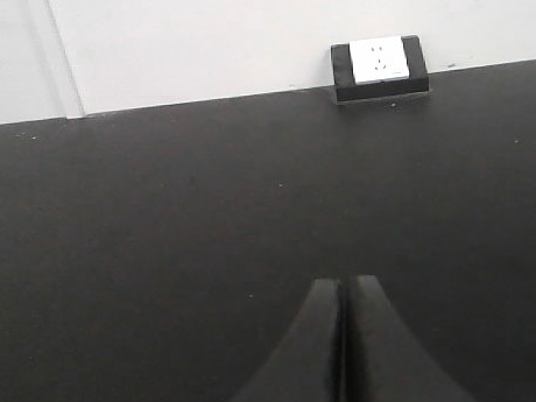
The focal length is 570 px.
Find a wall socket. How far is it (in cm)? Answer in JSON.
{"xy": [378, 58], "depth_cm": 90.0}
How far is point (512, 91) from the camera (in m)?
0.85
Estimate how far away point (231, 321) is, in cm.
46.4
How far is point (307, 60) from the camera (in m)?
0.95
